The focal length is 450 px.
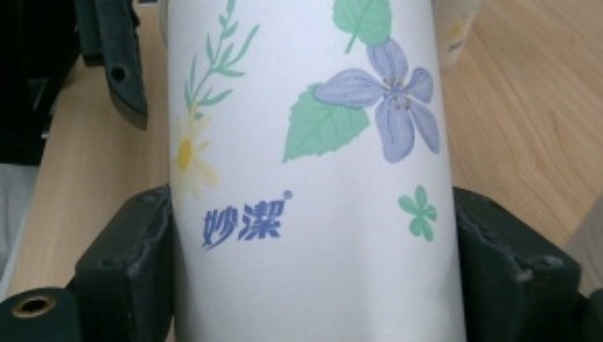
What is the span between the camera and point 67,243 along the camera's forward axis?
25.7cm

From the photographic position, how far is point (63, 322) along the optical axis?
61 millimetres

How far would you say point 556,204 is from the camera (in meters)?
0.26

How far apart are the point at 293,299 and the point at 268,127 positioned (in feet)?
0.10

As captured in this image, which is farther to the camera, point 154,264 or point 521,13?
point 521,13

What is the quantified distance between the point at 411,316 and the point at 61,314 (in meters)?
0.06

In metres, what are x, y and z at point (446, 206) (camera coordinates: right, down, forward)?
(0.027, 0.007, 0.086)

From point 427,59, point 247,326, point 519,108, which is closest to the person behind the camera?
point 247,326

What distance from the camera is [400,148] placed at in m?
0.08

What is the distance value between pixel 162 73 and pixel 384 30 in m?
0.31

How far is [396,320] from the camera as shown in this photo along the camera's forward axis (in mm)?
73

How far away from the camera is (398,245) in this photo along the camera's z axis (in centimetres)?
7.6

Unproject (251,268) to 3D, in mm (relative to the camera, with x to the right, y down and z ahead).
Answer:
(-8, 16, 74)

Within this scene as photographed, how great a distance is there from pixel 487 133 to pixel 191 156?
0.861 ft

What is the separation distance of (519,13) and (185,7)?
15.04 inches

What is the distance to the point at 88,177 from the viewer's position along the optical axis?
29.3 centimetres

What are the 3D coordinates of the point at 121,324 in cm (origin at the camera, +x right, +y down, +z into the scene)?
(-2.8, 2.4, 6.6)

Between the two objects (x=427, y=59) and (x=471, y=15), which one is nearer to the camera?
(x=427, y=59)

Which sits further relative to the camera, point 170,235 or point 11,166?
point 11,166

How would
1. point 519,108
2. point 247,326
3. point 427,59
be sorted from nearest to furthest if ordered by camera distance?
point 247,326 < point 427,59 < point 519,108

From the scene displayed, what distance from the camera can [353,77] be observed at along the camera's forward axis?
81mm

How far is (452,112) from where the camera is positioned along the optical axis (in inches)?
12.56

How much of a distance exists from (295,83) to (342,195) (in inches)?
0.84
